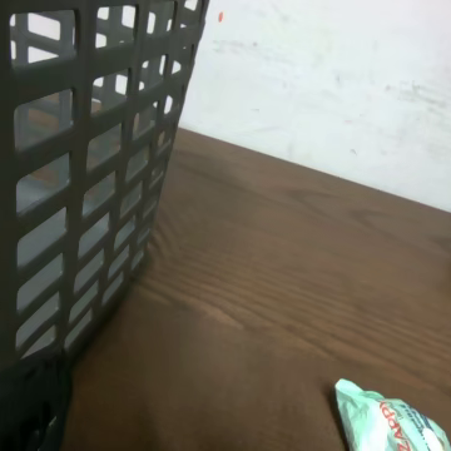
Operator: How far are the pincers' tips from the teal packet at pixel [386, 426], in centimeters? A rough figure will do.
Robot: Something like 18 centimeters.
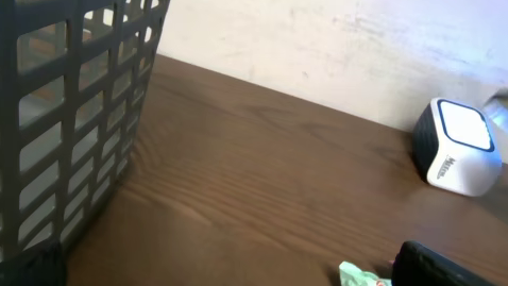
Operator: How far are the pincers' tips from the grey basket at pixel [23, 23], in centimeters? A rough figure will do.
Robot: Something like 10 centimeters.
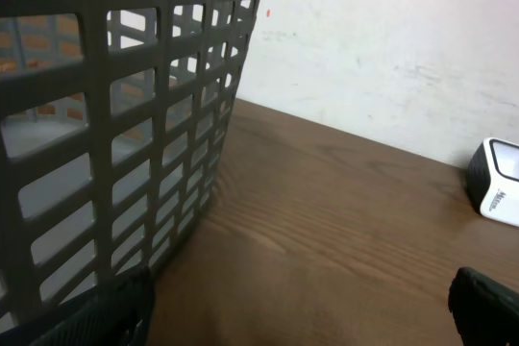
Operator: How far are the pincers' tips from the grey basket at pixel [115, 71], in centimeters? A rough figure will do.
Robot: Something like 9 centimeters.
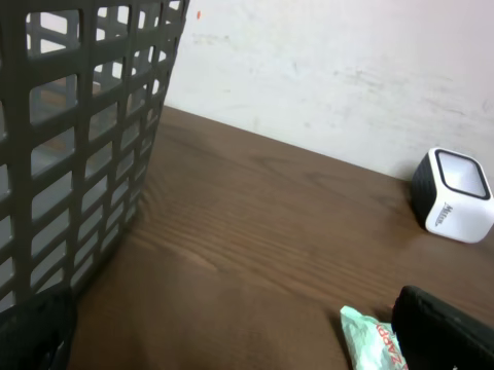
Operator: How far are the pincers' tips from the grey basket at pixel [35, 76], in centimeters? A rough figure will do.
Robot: Something like 9 centimeters.
